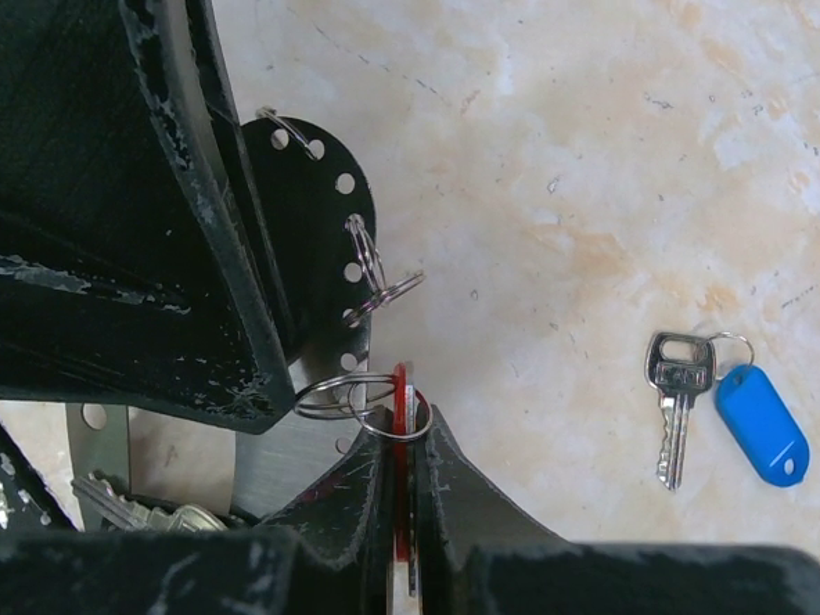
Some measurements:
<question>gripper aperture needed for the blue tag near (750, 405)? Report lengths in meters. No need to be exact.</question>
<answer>My estimate is 0.02 m.</answer>
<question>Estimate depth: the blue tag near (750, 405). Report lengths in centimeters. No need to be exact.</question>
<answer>It's about 20 cm away.</answer>
